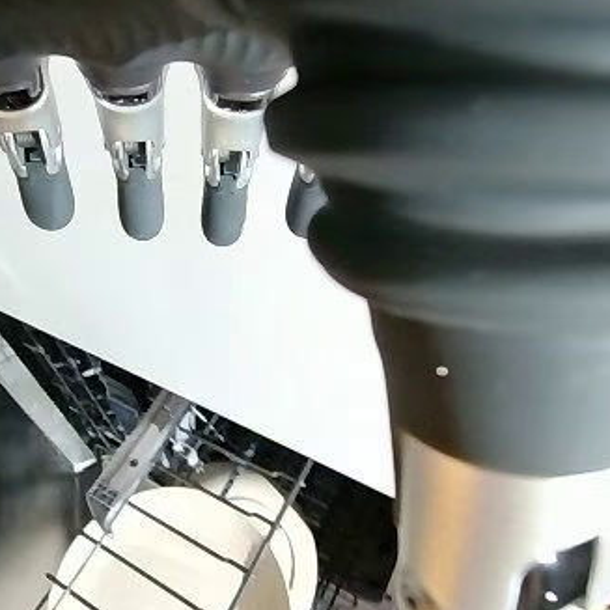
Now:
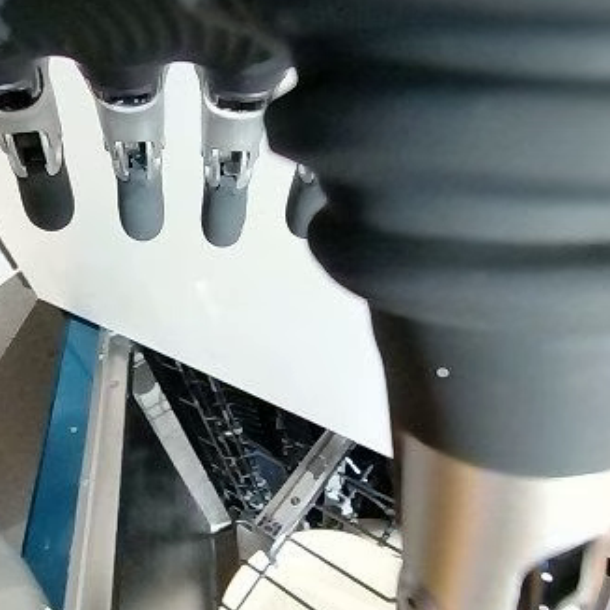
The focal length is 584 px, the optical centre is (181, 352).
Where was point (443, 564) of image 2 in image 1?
on the gripper
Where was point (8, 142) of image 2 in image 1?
on the gripper
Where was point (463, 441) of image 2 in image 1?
on the gripper
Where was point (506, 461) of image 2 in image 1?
on the gripper
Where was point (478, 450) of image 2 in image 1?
on the gripper
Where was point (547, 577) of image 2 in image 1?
on the gripper
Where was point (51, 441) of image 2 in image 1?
out of view
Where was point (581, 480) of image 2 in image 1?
on the gripper
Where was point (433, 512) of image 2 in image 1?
on the gripper
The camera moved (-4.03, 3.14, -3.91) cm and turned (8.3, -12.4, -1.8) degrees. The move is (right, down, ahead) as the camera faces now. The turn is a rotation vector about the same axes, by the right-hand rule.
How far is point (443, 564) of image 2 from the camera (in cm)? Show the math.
Match in image 1: it moves with the camera, so can't triangulate
Depth by eye ≈ 8.2 cm
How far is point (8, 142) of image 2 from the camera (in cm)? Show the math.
Match in image 1: it moves with the camera, so can't triangulate
Depth by eye ≈ 14.8 cm
